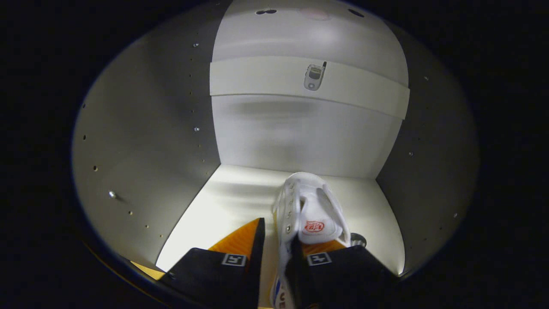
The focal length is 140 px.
Find the cabinet floor and give the pixel. -> (232,201)
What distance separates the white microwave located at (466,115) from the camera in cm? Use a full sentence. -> I can't tell, because I don't see any white microwave.
